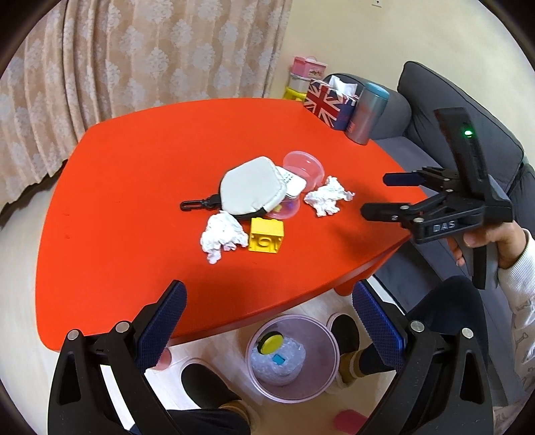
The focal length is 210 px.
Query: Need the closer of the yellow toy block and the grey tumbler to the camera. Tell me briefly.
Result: The yellow toy block, I think.
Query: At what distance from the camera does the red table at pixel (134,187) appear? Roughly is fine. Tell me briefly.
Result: Maybe 0.24 m.
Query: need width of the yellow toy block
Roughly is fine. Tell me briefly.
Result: 0.03 m wide.
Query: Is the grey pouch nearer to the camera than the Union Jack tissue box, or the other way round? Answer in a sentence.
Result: The grey pouch is closer to the camera.
